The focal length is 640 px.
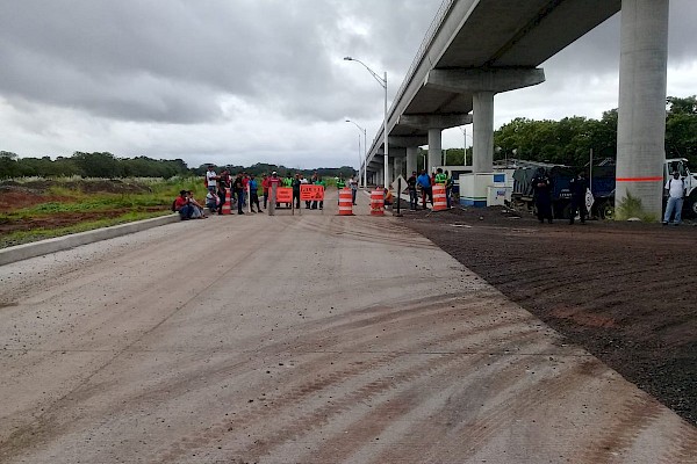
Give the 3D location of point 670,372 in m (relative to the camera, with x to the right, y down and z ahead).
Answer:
(2.83, 1.24, 5.67)

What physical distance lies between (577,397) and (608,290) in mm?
4505

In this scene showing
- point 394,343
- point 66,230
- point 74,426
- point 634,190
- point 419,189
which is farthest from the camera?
point 419,189

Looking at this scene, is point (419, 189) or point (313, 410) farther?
point (419, 189)

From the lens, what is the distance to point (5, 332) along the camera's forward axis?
7.25 metres

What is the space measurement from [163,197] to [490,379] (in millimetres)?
39412

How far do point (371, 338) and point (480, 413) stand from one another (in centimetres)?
225

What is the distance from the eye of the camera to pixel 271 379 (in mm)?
5555

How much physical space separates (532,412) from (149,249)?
11.2 m

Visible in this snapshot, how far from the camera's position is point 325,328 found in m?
7.29

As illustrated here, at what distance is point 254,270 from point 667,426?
7.84 metres

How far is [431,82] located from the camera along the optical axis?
38781 mm

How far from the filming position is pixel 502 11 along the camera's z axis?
86.2 feet

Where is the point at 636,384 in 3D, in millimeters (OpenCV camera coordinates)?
(2425, 1289, 5438)

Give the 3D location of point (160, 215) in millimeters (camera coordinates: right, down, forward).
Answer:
(-6689, -601, 22984)

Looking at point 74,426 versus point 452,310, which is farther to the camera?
point 452,310

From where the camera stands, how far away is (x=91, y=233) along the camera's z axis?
52.7ft

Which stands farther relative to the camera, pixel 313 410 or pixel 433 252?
pixel 433 252

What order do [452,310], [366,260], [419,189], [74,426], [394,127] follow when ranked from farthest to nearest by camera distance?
[394,127] → [419,189] → [366,260] → [452,310] → [74,426]

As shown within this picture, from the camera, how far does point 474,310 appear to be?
27.1 feet

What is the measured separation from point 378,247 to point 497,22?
17.4m

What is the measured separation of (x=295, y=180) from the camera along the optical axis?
95.9 ft

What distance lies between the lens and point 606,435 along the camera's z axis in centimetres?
441
